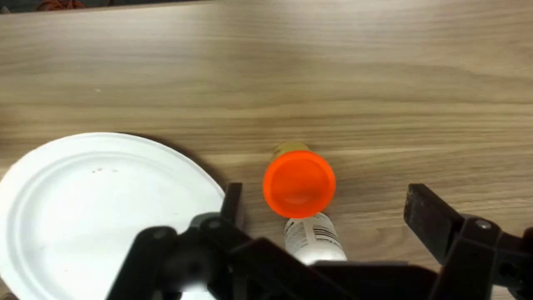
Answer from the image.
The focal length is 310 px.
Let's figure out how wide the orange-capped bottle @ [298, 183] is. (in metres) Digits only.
0.052
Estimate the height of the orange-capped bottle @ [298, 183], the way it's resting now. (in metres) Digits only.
0.056
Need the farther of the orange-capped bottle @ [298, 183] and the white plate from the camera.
white plate
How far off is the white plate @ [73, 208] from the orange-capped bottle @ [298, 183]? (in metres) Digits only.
0.209
